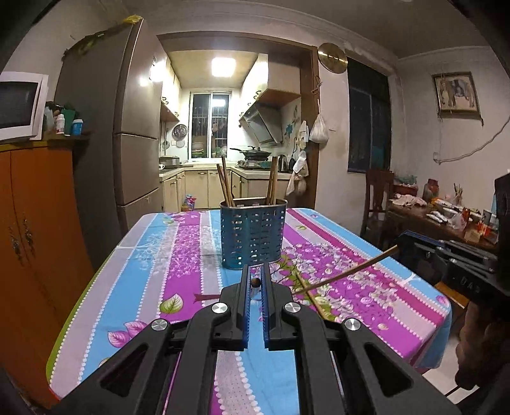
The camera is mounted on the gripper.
direction to move the tall fridge @ (124, 188) to reach the blue perforated holder @ (252, 226), left or right: right
Pushing the tall fridge @ (124, 188) to the blue perforated holder @ (252, 226) moves it, in depth from the camera, closer
